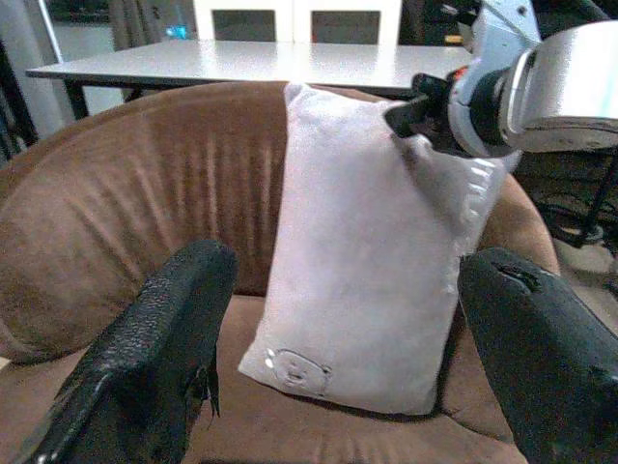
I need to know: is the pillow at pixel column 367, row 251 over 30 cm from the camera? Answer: yes
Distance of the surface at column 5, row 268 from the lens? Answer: about 54.3 cm
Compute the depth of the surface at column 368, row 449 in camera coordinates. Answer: about 48.8 cm
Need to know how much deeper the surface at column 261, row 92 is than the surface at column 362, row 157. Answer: about 26.7 cm
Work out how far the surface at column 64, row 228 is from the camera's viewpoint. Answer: about 59.3 cm
